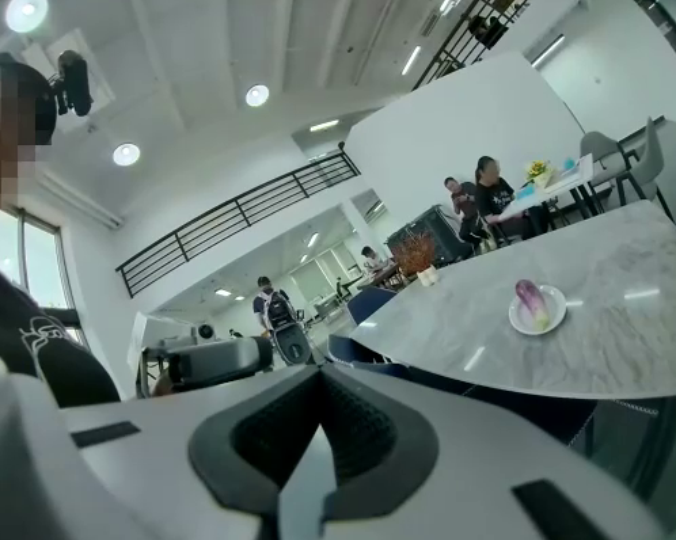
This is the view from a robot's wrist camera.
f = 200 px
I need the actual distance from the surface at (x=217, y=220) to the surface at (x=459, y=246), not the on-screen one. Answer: Approximately 515.6 cm.
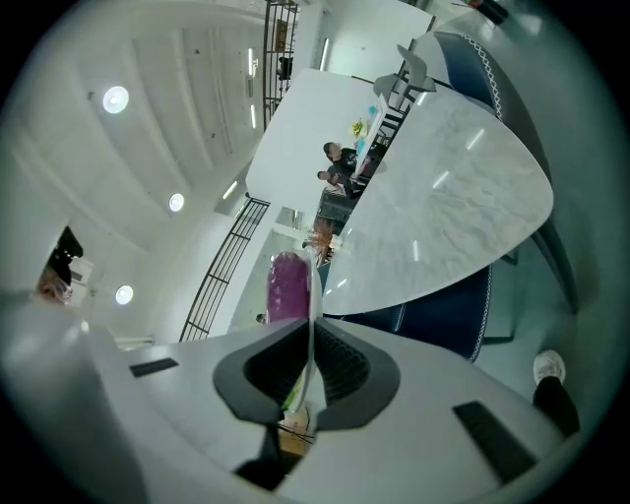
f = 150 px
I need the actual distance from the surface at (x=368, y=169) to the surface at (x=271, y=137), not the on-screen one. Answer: Approximately 277.8 cm.
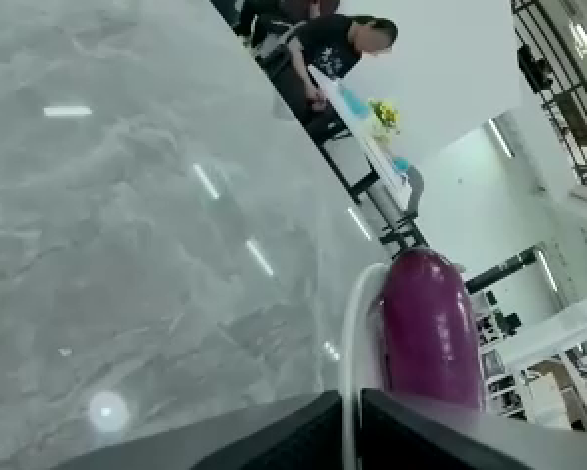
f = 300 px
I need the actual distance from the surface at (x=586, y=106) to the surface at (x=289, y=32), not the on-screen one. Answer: Approximately 485.8 cm.
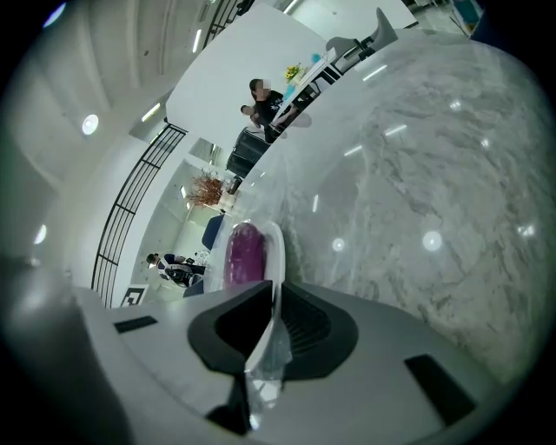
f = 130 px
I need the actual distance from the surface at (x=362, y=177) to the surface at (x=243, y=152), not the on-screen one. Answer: Approximately 373.9 cm.
